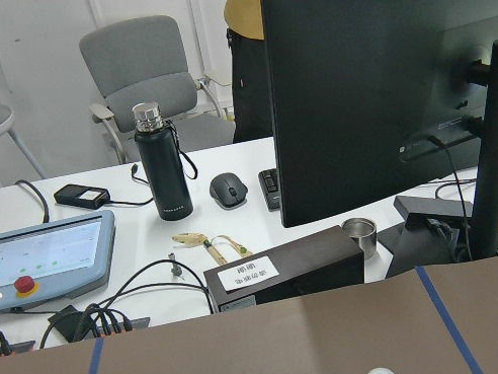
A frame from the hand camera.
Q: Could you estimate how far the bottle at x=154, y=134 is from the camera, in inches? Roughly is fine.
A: That's 33 in.
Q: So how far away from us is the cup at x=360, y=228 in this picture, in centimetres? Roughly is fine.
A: Close to 77 cm.
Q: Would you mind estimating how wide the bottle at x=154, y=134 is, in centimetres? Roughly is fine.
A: About 7 cm, judging by the image.
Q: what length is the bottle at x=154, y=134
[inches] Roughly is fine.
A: It comes to about 9 in.
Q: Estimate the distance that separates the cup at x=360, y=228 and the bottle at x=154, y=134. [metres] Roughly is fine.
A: My estimate is 0.40 m.
